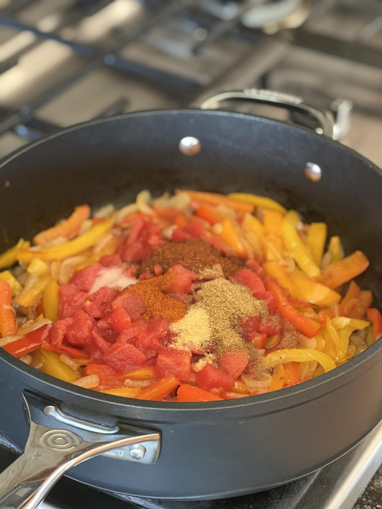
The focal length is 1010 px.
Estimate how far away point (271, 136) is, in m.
0.665
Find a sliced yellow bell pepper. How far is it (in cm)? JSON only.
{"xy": [67, 246], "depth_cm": 65.3}
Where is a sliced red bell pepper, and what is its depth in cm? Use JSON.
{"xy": [291, 310], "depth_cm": 60.1}
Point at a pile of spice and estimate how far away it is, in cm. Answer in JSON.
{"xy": [193, 258], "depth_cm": 61.7}
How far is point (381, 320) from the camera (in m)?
0.609
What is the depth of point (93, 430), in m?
0.476
